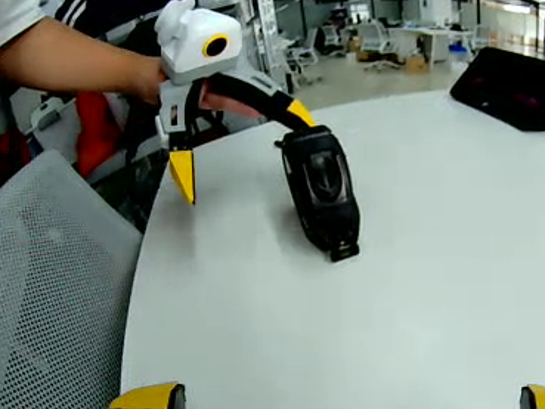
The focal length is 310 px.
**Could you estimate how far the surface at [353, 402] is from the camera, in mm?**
143

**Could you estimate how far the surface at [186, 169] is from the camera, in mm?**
277

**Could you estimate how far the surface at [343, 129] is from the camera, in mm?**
481

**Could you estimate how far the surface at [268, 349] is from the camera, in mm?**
189

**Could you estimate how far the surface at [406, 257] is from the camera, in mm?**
222

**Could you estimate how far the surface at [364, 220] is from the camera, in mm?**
274

